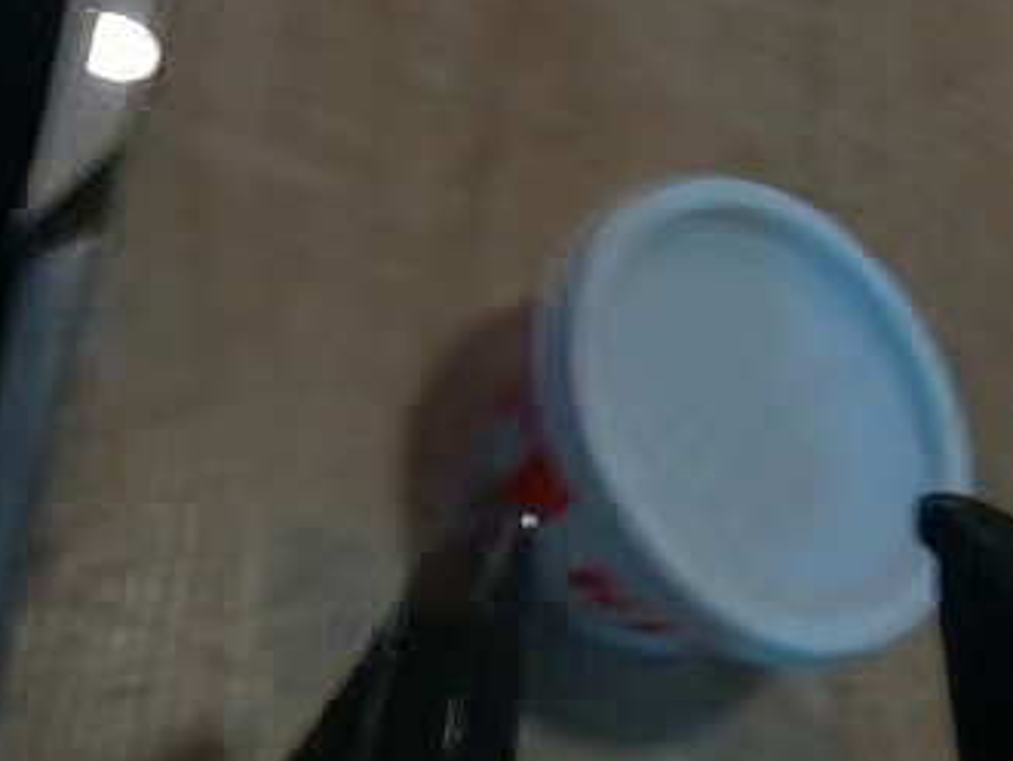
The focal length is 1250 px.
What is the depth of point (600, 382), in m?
0.152
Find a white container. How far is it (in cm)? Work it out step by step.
Position in the image: (744, 418)
Endpoints: (717, 650), (779, 191)
Apparent size = √((779 - 717)² + (650 - 191)²) = 463 px
Actual size ≈ 6.5 cm
Distance = focal length × actual size / apparent size = 1250 × 6.5 / 463 = 17.5 cm
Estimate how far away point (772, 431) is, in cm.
16.4
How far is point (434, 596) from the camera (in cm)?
9.2
